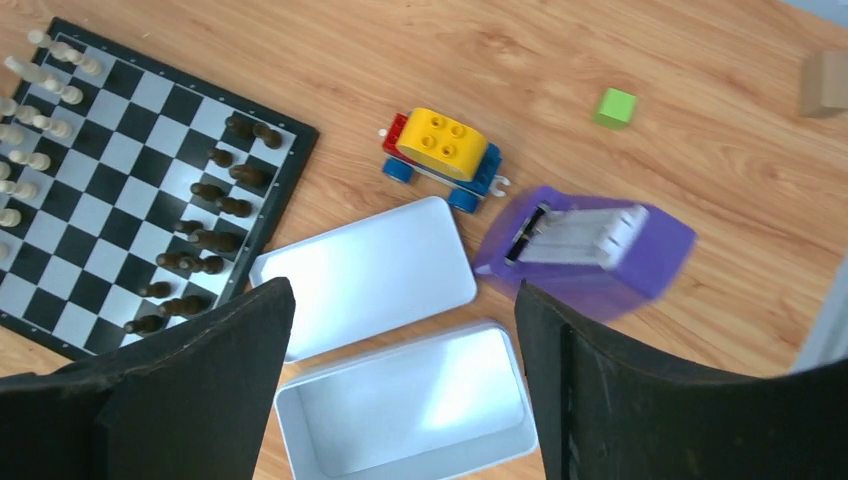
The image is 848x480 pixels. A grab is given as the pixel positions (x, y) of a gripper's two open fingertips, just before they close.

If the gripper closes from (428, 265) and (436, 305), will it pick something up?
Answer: No

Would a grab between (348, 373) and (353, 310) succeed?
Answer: No

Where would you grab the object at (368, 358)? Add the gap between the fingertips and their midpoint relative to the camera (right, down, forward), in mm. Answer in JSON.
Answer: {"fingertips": [[408, 325], [408, 363]], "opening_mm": 32, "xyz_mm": [-10, 94, 378]}

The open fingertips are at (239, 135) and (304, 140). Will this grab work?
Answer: No

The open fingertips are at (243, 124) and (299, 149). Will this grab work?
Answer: No

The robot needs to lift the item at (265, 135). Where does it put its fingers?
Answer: [[252, 139], [290, 137]]

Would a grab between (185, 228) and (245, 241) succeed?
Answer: Yes

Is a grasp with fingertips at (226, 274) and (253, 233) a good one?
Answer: No

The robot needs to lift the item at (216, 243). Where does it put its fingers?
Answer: [[208, 254], [220, 225]]

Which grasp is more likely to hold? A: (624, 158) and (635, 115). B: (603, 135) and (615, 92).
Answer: B

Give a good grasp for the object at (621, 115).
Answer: [[583, 104], [634, 122]]

